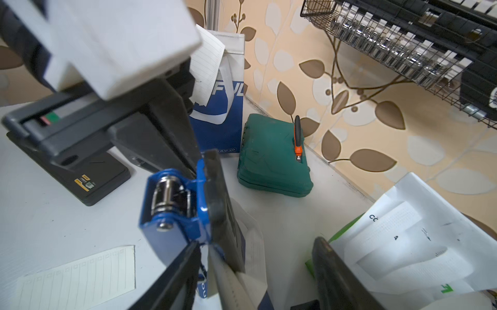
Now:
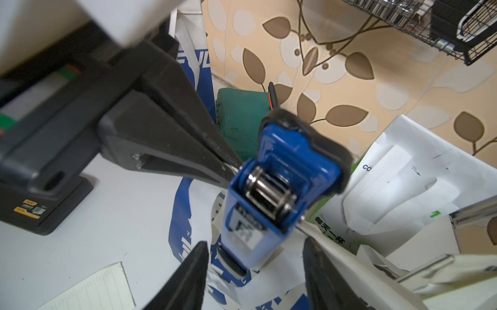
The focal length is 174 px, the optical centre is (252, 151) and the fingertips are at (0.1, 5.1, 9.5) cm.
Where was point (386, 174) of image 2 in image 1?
[392, 229]
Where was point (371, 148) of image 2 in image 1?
[381, 199]
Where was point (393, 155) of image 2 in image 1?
[401, 212]
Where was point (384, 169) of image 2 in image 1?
[389, 223]
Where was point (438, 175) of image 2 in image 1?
[448, 244]
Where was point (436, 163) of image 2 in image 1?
[446, 231]
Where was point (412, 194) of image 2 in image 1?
[421, 259]
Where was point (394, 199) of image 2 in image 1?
[401, 259]
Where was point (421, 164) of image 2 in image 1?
[431, 228]
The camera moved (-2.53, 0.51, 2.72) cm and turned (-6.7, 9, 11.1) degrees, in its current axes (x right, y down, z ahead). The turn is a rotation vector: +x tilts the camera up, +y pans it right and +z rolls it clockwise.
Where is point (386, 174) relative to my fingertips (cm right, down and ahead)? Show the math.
Same point in image 1: (392, 229)
Lens distortion: small
With the camera's turn undone = (392, 229) rotated by (6.7, -9, -11.1) degrees = (357, 177)
Shift in x = 357 - 386 = -29 px
Pixels from centre = 357 - 252 = 105 px
Depth = (focal length · move right - pixels from centre · move ahead) / shift = (174 · (-2.53) - 105 · 2.72) / (-29) = (-440.22 - 285.6) / (-29) = -725.82 / (-29) = 25.0 cm
Right of the camera ≈ 19.2 cm
Down from the camera ≈ 3.0 cm
Offset = (right, down, depth) - fingertips = (19.2, 3.0, 25.0) - (0.1, 5.1, 9.5) = (19.1, -2.1, 15.5) cm
Would the fingertips close on that exact spot? no
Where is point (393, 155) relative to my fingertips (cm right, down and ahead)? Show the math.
Same point in image 1: (401, 212)
Lens distortion: small
With the camera's turn undone = (401, 212) rotated by (6.7, -9, -11.1) degrees = (362, 162)
Shift in x = 362 - 393 = -31 px
Pixels from centre = 362 - 252 = 110 px
Depth = (focal length · move right - pixels from centre · move ahead) / shift = (174 · (-2.53) - 110 · 2.72) / (-31) = (-440.22 - 299.2) / (-31) = -739.42 / (-31) = 23.9 cm
Right of the camera = (x - centre x) · depth / focal length = (393 - 252) · 23.9 / 174 = 19.4 cm
Down from the camera = (y - centre y) · depth / focal length = (155 - 151) · 23.9 / 174 = 0.5 cm
Offset = (right, down, depth) - fingertips = (19.4, 0.5, 23.9) - (0.1, 5.1, 9.5) = (19.3, -4.6, 14.4) cm
Would the fingertips close on that exact spot? no
